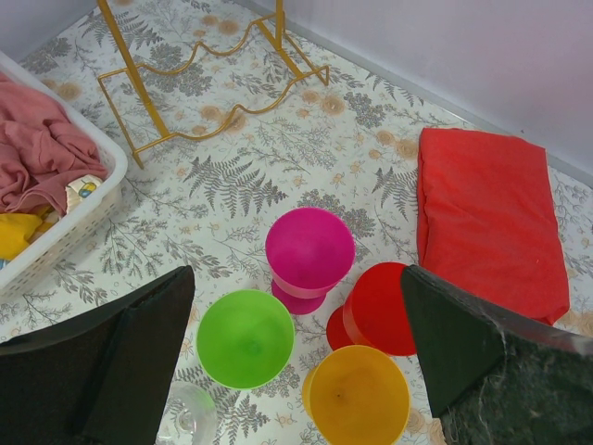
the green bowl width:
82 mm
the pink cup vs the red cloth at [486, 218] nearer:
the pink cup
